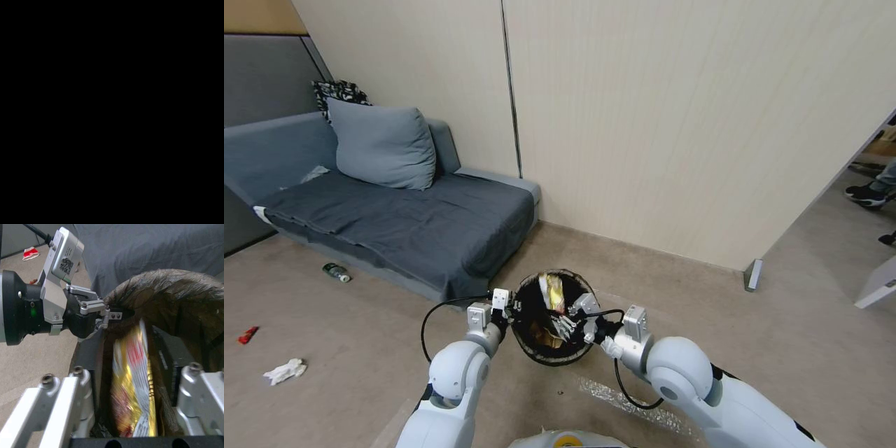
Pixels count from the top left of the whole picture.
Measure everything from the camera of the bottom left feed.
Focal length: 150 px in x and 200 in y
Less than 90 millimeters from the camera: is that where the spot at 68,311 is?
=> No
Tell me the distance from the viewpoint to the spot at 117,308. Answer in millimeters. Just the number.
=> 256
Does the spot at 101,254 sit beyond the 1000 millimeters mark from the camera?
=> No
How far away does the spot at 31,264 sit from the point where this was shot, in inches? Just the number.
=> 51.9
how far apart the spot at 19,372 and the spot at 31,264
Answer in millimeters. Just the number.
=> 867
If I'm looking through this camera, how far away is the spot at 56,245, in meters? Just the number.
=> 0.176
